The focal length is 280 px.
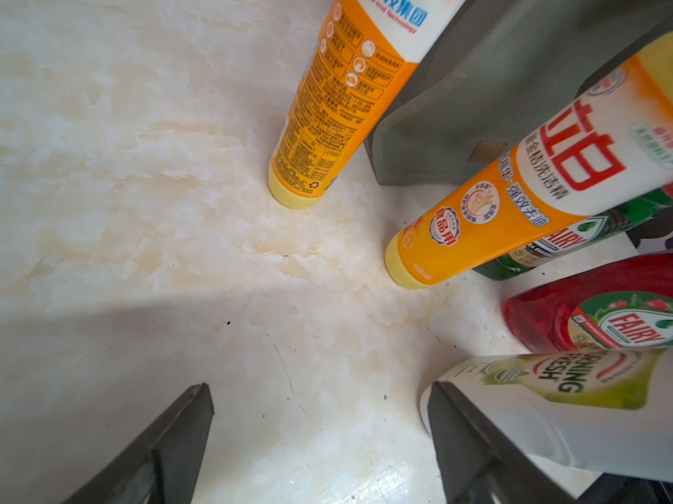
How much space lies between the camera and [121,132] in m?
0.20

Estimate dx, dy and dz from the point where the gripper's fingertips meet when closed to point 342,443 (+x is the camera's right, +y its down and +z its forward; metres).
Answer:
(0.009, 0.072, 0.096)

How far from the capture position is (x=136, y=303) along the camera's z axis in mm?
166

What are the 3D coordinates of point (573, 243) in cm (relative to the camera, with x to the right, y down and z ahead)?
(21.0, -0.7, 26.6)

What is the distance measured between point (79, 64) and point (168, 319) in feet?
0.66

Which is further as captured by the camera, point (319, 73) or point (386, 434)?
point (386, 434)

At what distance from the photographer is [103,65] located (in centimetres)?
21.0

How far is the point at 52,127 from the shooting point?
0.18m

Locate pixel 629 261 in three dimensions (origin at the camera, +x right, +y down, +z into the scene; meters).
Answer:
(0.231, 0.007, 0.240)

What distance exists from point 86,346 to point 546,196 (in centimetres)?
25.9

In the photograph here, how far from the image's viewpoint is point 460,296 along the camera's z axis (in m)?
0.30

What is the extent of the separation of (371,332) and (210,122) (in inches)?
8.54

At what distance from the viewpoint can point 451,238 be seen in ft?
0.66

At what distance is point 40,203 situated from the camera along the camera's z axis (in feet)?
0.52

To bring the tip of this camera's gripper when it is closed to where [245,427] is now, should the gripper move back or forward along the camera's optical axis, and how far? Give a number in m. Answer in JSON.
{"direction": "forward", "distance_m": 0.074}

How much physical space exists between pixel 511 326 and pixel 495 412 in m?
0.16

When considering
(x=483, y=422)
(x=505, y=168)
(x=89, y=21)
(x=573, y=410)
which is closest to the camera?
(x=483, y=422)

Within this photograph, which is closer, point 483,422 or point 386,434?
point 483,422

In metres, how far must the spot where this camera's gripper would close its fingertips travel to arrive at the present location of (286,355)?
0.10

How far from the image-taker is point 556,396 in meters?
0.16

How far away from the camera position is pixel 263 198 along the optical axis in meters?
0.23

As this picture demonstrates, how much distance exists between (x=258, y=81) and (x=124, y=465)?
306mm

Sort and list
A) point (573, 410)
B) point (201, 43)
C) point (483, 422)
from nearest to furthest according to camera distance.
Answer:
point (483, 422), point (573, 410), point (201, 43)

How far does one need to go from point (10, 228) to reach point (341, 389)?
0.737 feet

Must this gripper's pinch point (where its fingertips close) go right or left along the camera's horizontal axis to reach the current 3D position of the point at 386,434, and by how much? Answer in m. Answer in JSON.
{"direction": "right", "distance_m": 0.041}

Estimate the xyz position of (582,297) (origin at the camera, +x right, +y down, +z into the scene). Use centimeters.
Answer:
(21.2, 3.7, 26.0)
